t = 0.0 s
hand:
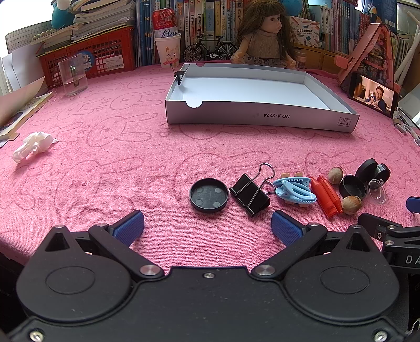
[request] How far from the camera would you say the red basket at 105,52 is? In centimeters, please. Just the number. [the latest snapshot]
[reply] 48.5
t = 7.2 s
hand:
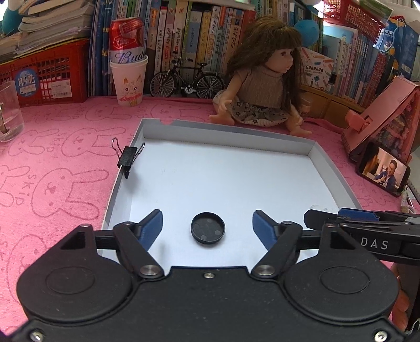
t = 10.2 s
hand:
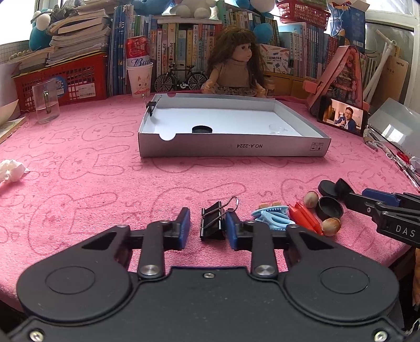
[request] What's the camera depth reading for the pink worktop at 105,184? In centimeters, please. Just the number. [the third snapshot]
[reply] 20.5
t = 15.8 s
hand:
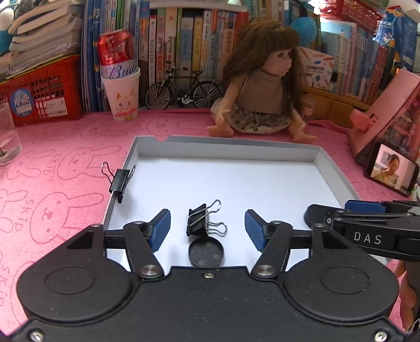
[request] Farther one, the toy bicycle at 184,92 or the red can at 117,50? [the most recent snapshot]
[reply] toy bicycle
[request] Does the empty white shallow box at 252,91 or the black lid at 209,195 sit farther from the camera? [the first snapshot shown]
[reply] empty white shallow box
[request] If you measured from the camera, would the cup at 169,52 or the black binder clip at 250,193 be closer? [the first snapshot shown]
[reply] black binder clip
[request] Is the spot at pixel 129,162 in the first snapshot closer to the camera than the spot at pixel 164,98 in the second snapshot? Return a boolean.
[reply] True
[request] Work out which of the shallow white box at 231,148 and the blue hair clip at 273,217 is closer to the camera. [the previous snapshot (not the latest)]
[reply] blue hair clip
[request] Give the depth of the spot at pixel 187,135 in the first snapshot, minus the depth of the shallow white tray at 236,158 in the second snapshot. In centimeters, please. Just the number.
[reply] -4.7
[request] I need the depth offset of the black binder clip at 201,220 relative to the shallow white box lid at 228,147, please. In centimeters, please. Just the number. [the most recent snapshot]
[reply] -10.1
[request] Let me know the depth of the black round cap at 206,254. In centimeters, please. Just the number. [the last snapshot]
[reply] 17.3
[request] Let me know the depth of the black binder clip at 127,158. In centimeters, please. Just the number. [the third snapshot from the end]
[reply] 20.3
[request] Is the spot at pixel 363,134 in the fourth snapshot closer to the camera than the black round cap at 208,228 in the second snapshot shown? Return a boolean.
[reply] False
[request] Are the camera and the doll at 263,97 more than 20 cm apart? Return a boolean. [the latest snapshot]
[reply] True
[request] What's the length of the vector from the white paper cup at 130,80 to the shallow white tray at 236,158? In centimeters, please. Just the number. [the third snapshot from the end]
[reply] 25.1
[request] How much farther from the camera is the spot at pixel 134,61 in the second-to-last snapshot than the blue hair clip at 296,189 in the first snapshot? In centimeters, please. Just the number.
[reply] 28.7
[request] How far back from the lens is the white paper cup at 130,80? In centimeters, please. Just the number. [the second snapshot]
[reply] 33.3
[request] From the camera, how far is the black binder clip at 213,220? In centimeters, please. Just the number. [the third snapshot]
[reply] 15.5
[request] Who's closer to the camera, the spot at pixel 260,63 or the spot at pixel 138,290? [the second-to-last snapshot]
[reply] spot at pixel 138,290
